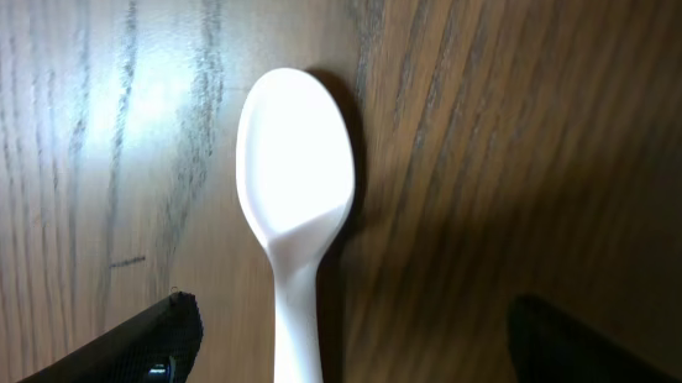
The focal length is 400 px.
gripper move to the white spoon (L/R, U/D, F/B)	1.4 centimetres left, 2.6 centimetres up, 3.1 centimetres forward
